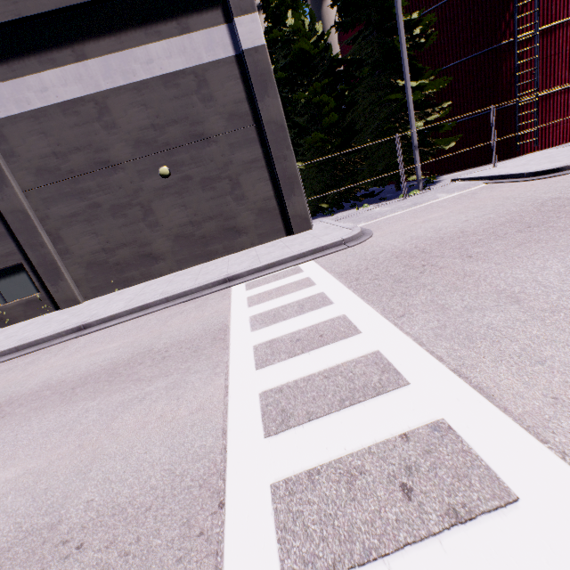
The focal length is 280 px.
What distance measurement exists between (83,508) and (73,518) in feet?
0.34

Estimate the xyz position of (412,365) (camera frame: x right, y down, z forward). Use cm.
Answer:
(168, 106, 376)

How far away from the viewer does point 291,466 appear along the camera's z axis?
9.59 ft

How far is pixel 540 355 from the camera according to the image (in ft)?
10.9

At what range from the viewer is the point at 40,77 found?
34.3ft

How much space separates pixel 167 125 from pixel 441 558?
14008 mm

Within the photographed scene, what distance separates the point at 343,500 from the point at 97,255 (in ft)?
44.9

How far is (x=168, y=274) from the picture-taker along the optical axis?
13250mm

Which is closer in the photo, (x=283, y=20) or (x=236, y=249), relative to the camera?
(x=236, y=249)

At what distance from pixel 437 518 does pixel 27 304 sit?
16375mm

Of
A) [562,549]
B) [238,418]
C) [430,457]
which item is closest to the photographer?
[562,549]

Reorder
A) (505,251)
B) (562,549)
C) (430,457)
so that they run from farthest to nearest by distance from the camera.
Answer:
(505,251), (430,457), (562,549)

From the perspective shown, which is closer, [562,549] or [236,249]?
[562,549]

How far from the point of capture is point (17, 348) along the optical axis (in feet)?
30.5

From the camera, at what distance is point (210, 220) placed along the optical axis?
12.9 meters

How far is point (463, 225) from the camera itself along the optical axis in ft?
27.9

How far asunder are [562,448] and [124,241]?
14223mm

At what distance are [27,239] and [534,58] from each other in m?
26.2

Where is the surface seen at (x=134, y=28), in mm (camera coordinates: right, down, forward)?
(-5570, -9448, 10516)

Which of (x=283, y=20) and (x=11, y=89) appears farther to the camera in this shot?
(x=283, y=20)

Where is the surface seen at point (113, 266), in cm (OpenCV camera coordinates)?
(-768, -82, 1277)

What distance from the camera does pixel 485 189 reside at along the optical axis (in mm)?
12156

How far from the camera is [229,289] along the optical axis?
9328 mm
